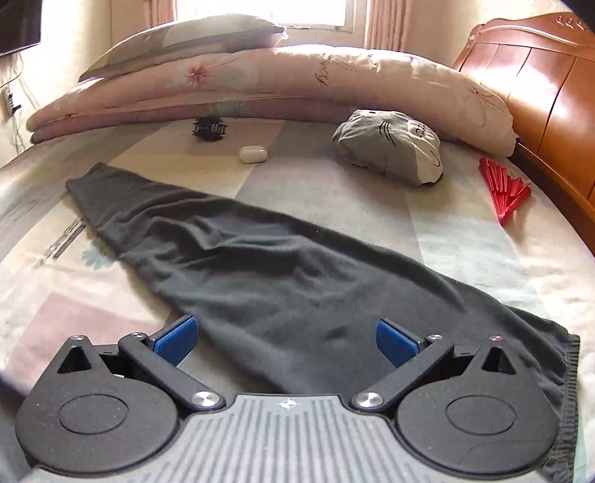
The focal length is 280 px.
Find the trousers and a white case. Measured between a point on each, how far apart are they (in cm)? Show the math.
Trousers: at (260, 275), depth ≈ 26.2 cm
White case: at (253, 153), depth ≈ 45.9 cm
Gap in the image plane ≈ 20.0 cm
Depth gap = 45.9 − 26.2 = 19.7 cm
Straight-line distance = √(gap in the image plane² + depth gap²) = √(20.0² + 19.7²) = 28.1 cm
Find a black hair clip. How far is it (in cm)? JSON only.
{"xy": [209, 129], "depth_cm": 55.7}
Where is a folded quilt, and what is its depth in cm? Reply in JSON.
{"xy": [298, 82], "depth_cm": 58.3}
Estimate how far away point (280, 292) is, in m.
0.248
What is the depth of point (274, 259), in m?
0.271
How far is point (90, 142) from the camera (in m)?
0.635
